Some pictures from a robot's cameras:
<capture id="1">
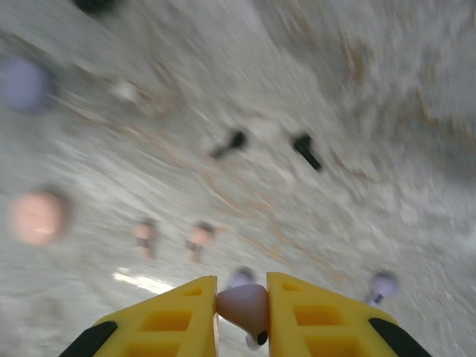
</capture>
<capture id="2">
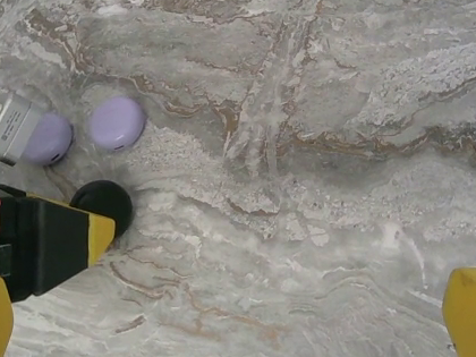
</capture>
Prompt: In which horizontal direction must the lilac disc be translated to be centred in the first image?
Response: right

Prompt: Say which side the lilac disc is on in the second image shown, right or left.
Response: left

